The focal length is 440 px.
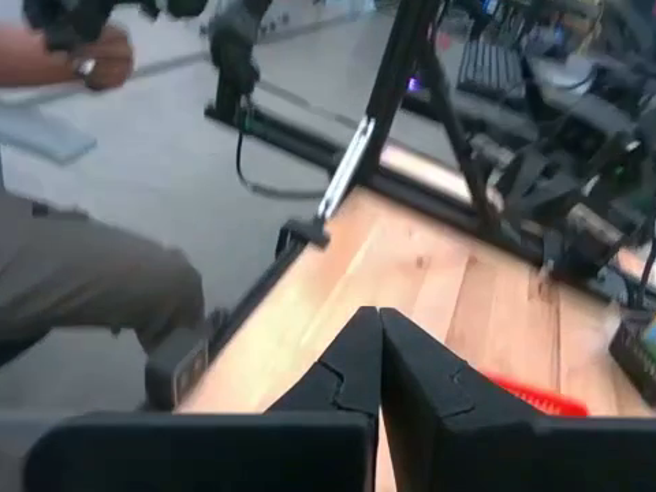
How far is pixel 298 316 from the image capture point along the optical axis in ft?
1.555

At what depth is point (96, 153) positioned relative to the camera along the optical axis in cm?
193.6

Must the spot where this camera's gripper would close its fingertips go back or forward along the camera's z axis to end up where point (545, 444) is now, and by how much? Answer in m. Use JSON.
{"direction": "back", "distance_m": 0.073}

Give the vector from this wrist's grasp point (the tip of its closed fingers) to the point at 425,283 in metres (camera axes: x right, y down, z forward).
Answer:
(0.112, 0.029, 0.459)

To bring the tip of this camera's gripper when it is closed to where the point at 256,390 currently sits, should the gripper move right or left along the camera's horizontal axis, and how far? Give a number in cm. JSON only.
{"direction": "left", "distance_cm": 7.7}

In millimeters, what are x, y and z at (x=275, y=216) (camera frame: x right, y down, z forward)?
(-223, -125, 1907)

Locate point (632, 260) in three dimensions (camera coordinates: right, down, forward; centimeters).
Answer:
(50.4, 2.4, 71.7)

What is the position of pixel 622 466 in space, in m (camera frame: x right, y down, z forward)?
(0.023, 0.017, 0.033)

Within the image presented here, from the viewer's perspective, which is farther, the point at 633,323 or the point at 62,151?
the point at 62,151

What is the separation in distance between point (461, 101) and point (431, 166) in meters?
0.275

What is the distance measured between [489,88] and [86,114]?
1935 mm

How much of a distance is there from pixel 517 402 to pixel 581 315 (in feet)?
2.067

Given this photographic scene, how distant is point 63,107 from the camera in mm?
2148

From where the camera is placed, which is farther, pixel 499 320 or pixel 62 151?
pixel 62 151

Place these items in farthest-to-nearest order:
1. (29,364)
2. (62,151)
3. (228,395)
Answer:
1. (29,364)
2. (62,151)
3. (228,395)

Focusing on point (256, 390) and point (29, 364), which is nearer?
point (256, 390)

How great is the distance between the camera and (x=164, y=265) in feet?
2.333

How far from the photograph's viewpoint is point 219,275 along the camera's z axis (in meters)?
1.575

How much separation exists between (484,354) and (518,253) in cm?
23.2

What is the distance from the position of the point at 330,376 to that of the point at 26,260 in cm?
70.2

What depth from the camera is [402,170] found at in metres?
0.753

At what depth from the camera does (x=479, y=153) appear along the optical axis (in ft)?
1.984

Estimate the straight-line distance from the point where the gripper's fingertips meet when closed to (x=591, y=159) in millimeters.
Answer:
395

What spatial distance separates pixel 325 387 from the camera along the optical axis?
0.065 metres

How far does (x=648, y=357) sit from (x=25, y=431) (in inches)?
46.34

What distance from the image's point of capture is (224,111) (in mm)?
738

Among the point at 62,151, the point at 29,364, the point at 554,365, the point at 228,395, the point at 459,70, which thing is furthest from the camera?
the point at 29,364
